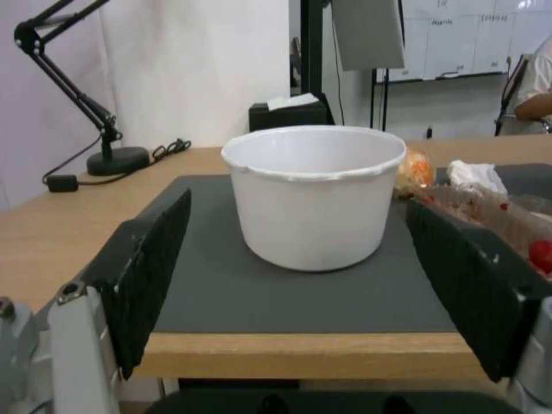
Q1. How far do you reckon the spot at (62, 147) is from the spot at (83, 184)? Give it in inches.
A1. Estimated: 13.9 inches.

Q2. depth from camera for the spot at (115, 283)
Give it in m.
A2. 0.081 meters.

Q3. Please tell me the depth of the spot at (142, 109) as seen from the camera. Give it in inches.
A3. I'd say 32.8 inches.

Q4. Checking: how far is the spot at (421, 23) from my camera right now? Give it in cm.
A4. 257.1 centimeters, roughly.

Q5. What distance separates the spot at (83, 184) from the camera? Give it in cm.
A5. Maybe 59.1 centimeters.

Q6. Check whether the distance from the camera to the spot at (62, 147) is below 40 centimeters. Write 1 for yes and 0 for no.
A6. 0

